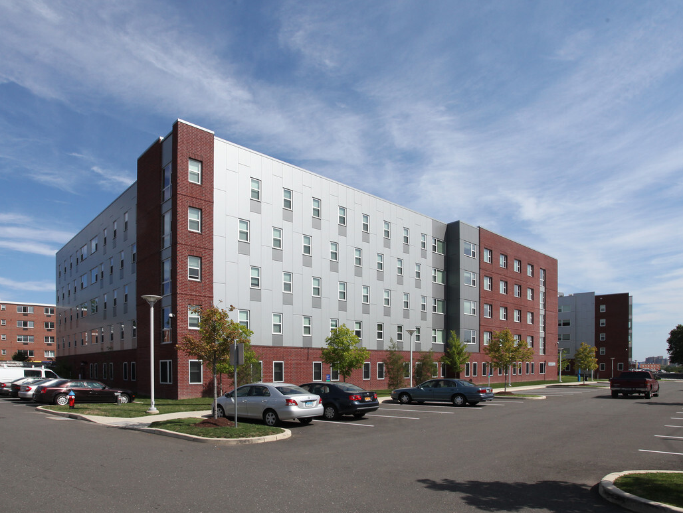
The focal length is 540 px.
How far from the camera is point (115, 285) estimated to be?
41.4 metres

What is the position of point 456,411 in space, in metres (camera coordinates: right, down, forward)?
(5.14, 6.94, 24.01)

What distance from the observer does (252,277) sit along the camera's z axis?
33.9 metres

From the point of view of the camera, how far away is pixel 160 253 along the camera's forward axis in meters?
33.0

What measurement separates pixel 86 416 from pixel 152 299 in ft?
16.7

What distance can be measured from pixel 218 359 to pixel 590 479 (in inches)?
502

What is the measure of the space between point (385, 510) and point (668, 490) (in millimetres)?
4342

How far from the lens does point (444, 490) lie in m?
8.70

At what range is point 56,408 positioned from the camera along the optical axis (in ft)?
81.4

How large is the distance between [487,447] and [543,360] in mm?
58695

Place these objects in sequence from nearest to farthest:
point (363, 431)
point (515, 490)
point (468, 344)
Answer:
point (515, 490), point (363, 431), point (468, 344)

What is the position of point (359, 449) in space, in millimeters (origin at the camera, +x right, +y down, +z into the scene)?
(446, 4707, 13102)

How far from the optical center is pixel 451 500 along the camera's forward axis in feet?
26.4

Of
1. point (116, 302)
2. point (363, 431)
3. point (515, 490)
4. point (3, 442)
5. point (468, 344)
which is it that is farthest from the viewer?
point (468, 344)

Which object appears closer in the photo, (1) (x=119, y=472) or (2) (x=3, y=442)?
(1) (x=119, y=472)

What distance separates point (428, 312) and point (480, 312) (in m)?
7.73

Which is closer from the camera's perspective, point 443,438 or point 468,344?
point 443,438

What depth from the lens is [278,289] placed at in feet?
116

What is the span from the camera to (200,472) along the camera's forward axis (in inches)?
396

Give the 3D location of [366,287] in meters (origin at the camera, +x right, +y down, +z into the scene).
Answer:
(1.96, 2.41, 42.37)

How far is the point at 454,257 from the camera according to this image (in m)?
51.6

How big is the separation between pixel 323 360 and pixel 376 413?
41.8ft

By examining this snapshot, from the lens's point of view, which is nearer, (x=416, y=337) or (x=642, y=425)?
(x=642, y=425)
